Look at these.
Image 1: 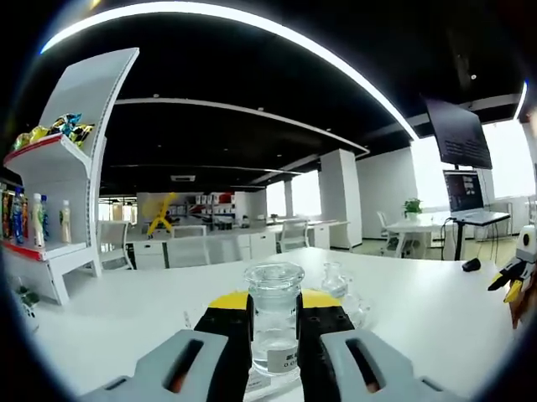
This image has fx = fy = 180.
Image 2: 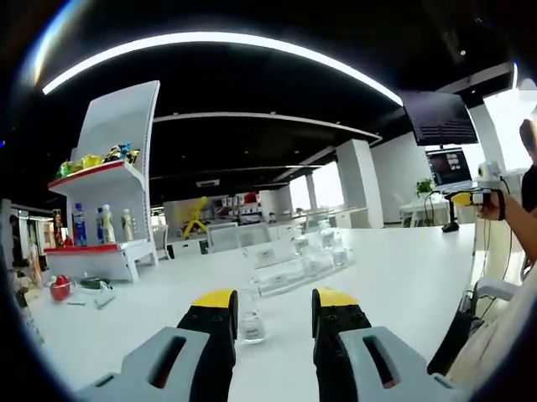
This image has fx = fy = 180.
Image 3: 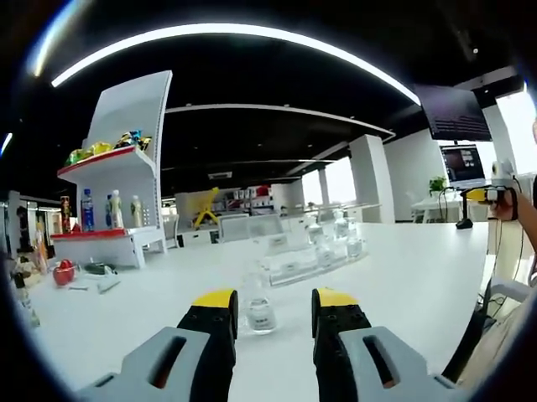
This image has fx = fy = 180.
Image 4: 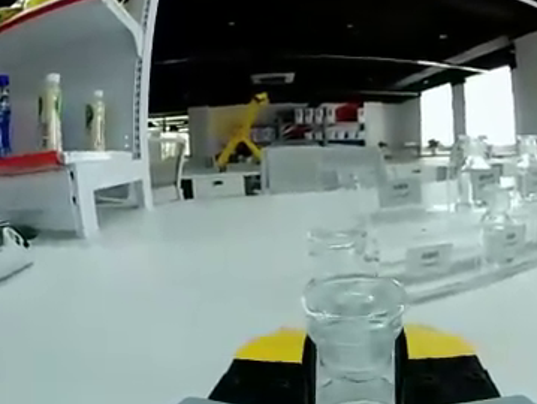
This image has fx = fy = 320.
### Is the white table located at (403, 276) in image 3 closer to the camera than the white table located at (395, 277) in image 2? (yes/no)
Yes.

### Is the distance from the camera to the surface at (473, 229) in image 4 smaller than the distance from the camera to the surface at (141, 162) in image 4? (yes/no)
Yes.

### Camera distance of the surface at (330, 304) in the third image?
0.08 m.

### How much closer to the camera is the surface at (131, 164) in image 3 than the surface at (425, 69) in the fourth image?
3.92 m.

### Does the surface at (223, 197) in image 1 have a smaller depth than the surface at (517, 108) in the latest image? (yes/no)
No.

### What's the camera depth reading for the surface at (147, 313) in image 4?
0.29 m.

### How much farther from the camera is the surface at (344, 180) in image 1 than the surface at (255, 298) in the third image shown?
3.99 m.

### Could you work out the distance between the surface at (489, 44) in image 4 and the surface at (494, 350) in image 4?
5.42 m.

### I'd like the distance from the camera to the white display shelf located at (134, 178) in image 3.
0.78 m.

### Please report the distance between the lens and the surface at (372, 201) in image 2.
4.16 m.

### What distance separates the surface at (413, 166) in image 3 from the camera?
3.86 m.

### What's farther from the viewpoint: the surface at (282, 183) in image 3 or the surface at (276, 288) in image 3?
The surface at (282, 183) in image 3.

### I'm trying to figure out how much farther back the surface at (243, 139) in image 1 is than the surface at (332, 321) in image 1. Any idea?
3.68 m.

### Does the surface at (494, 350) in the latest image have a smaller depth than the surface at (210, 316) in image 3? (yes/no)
No.

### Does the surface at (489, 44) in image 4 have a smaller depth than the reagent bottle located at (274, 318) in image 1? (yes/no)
No.

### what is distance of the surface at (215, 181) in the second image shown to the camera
5.65 m.

